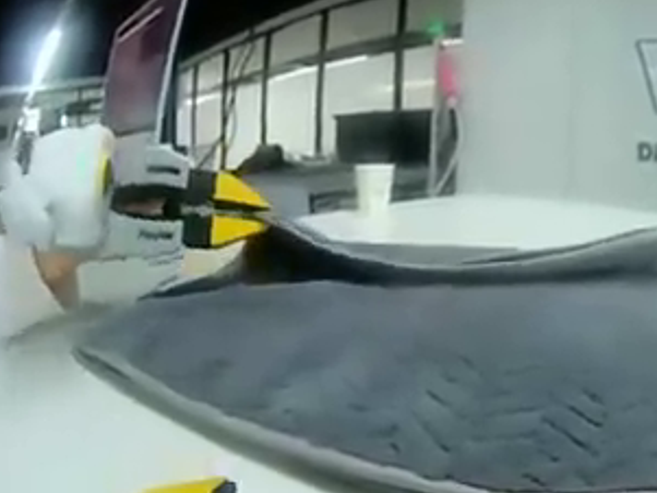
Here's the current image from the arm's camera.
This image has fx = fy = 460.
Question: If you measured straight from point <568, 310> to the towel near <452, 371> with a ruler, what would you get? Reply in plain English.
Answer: The estimated distance from the towel near <452, 371> to point <568, 310> is 11.0 centimetres.

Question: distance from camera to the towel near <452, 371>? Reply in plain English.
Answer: The towel near <452, 371> sits 20.1 centimetres from the camera.

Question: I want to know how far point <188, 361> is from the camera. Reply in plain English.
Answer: From the lens, point <188, 361> is about 24.0 centimetres away.

